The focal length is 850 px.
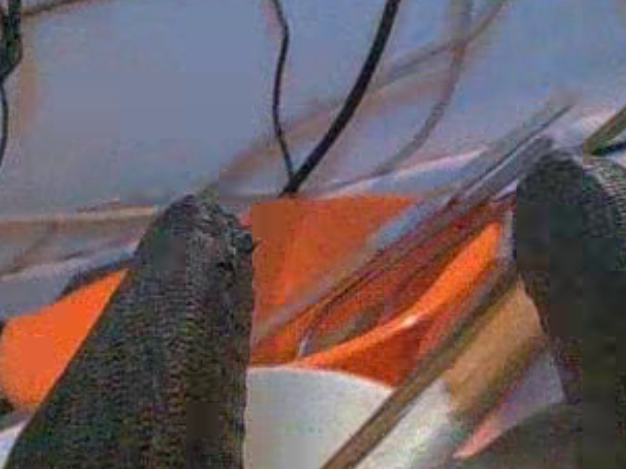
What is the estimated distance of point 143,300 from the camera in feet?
0.258

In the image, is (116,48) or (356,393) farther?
(116,48)

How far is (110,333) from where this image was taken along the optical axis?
75 mm

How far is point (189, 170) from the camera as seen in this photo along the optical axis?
51.8cm

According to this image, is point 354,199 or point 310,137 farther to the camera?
point 310,137

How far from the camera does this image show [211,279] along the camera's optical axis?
8.6 centimetres

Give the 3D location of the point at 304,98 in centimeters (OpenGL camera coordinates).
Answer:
(-0.5, 8.1, -49.5)

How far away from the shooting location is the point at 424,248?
32.4cm

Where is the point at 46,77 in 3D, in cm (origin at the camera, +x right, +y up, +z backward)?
(-16.7, 9.8, -51.9)

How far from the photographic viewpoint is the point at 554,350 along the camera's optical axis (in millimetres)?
91

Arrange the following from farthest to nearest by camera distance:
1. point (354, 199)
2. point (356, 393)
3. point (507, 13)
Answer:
point (507, 13) → point (354, 199) → point (356, 393)

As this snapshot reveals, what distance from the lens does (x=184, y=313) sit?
0.078 meters

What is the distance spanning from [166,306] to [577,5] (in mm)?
445

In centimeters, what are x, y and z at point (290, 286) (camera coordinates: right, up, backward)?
(-1.0, -2.4, -38.8)

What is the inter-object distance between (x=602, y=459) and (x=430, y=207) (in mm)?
259

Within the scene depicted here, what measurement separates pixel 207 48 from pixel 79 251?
15.7 centimetres

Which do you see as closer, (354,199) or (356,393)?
(356,393)

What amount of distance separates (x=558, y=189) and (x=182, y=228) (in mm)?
42

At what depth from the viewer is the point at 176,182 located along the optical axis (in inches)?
20.54

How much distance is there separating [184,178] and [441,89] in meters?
0.166

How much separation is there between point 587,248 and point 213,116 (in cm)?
43.9

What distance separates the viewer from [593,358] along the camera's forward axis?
7.9cm

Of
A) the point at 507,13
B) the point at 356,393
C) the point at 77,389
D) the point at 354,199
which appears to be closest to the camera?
the point at 77,389
